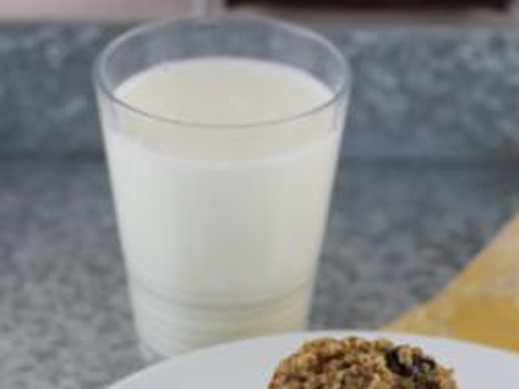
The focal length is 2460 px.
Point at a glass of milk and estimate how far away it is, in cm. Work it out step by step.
Location: (222, 170)
Opposite edges: (214, 342), (226, 19)
Size in pixels = sqrt((226 - 214)^2 + (342 - 19)^2) = 323 px
Physical size: about 10.2 cm
Depth = focal length * physical size / size in pixels = 2460 * 10.2 / 323 = 77.7 cm
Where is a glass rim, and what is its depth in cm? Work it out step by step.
Location: (218, 21)
Opposite edges: (93, 68), (349, 74)
Size in pixels = sqrt((349 - 93)^2 + (74 - 68)^2) = 256 px
Physical size: about 8.0 cm
Depth = focal length * physical size / size in pixels = 2460 * 8.0 / 256 = 76.9 cm
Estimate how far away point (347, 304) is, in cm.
83.6
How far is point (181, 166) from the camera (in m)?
0.74
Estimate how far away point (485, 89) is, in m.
0.90
